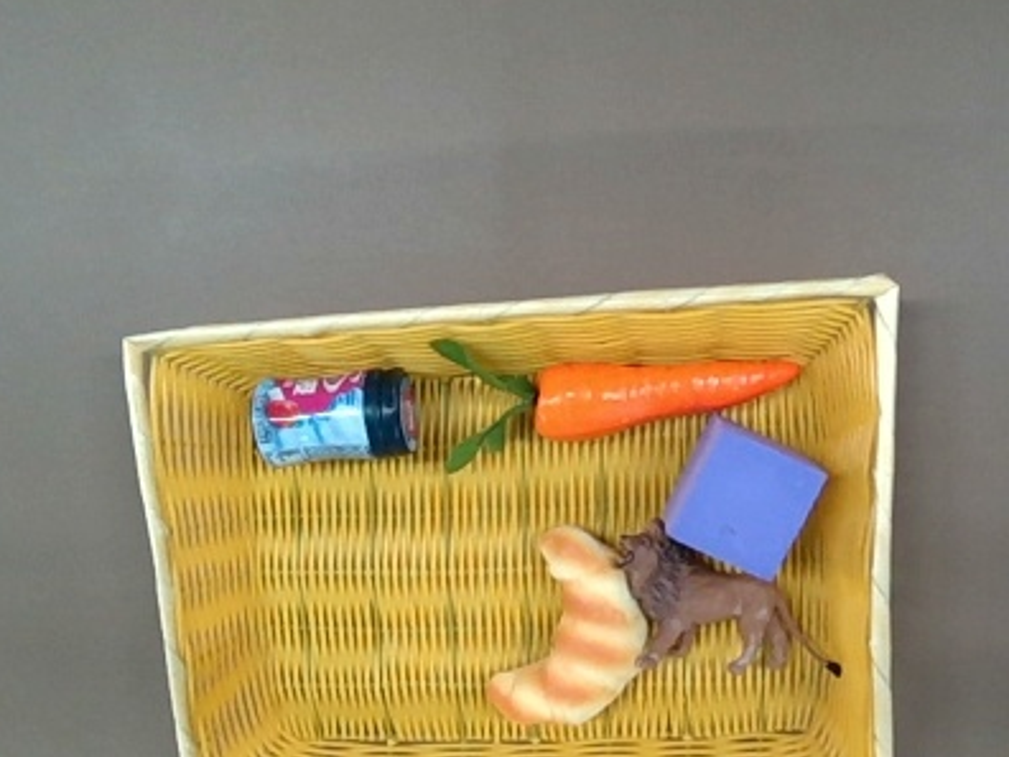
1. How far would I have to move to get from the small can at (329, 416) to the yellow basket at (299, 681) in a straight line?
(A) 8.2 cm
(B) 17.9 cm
(B)
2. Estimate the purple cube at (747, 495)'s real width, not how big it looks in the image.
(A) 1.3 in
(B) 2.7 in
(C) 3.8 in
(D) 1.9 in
(B)
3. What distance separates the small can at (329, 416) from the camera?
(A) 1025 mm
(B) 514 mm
(B)
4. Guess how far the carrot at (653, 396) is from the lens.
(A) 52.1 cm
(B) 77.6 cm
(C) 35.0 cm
(A)
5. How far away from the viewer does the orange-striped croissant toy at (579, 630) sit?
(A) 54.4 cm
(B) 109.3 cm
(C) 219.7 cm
(A)
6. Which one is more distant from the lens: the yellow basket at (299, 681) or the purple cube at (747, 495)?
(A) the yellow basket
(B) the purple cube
(A)
